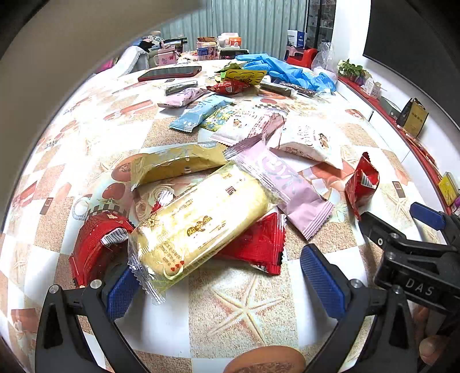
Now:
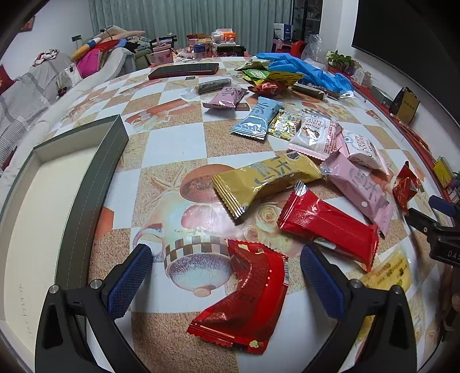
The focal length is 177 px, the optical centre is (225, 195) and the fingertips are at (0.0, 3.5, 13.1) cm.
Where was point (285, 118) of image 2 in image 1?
[223, 112]
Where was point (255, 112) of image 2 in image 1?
[194, 108]
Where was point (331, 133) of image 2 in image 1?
[260, 122]
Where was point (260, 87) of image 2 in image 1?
[216, 86]
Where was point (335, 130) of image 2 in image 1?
[268, 120]
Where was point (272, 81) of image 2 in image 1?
[231, 79]
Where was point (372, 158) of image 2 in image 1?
[312, 147]
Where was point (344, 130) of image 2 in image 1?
[287, 121]
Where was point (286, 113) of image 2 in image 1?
[229, 108]
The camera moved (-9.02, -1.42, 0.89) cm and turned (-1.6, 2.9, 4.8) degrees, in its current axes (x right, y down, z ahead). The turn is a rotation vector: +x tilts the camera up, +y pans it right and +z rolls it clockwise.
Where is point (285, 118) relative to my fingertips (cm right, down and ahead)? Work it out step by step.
Same point in image 1: (223, 112)
Lens distortion: too large to triangulate
Depth ≈ 18.3 cm
Right of the camera ≈ 7.0 cm
Down from the camera ≈ -9.0 cm
Offset = (right, down, depth) − fingertips = (7.0, -9.0, 18.3) − (0.0, 3.5, 13.1) = (7.0, -12.5, 5.2) cm
Between the fingers? no
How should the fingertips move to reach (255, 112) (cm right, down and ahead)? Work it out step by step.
Same point in image 1: (194, 108)
Lens distortion: too large to triangulate
Depth ≈ 18.2 cm
Right of the camera ≈ 3.3 cm
Down from the camera ≈ -9.5 cm
Offset = (right, down, depth) − fingertips = (3.3, -9.5, 18.2) − (0.0, 3.5, 13.1) = (3.3, -13.0, 5.1) cm
Between the fingers? no
